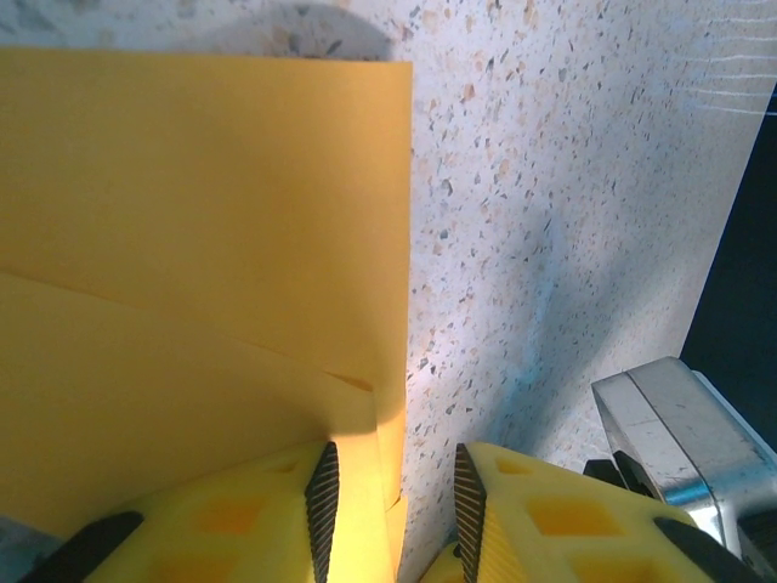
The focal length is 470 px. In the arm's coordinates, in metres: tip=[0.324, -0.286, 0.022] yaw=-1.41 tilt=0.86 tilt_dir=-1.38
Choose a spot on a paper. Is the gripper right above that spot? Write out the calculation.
Paper: pixel (225, 193)
Spot straight below the gripper: (361, 442)
Error right in the image ≈ -0.020 m
Error up in the image ≈ 0.057 m
Image right, in the arm's axes = (cos(yaw), sin(yaw)) = (cos(-1.41), sin(-1.41)) = (0.160, -0.987)
Image up, in the arm's axes = (-sin(yaw), cos(yaw)) = (0.987, 0.160)
Move = error right × image right + error up × image up = -0.020 × (0.160, -0.987) + 0.057 × (0.987, 0.160) = (0.053, 0.029) m
New position = tip + move = (0.324, -0.286) + (0.053, 0.029) = (0.377, -0.257) m
Length of the move = √(0.053² + 0.029²) = 0.060 m
Lined up (within 0.02 m)? 0.060 ≥ 0.02, so no
